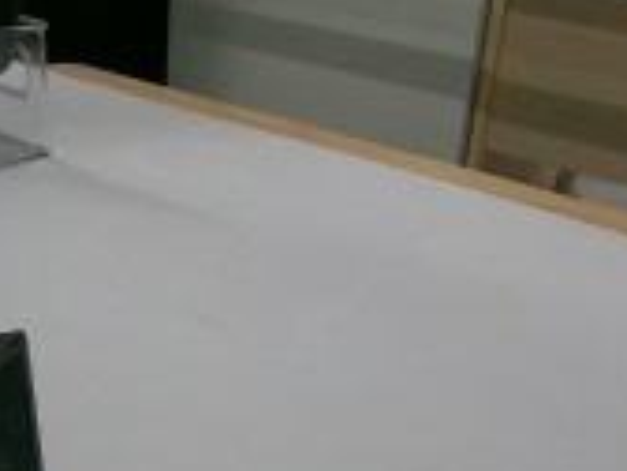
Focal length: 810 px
> Compared with the spot at (334, 35), is the spot at (274, 469) closer to the camera? Return a boolean.
true
> Compared with the spot at (457, 345), is the spot at (382, 117) closer to the camera? Return a boolean.
false
> Compared with the spot at (356, 117), is the spot at (263, 375) closer to the camera? Return a boolean.
true
> distance from camera to the spot at (498, 39) (metres)?
1.53 m
> How far off is the spot at (498, 39) from the spot at (356, 117) (metres)?
0.33 m
> Estimate how far the spot at (334, 35) lies from the spot at (457, 345) in the physical scene. In metres, please.
1.44 m
> Any idea how far the spot at (382, 117) is from the spot at (274, 469) (metres)?
1.48 m
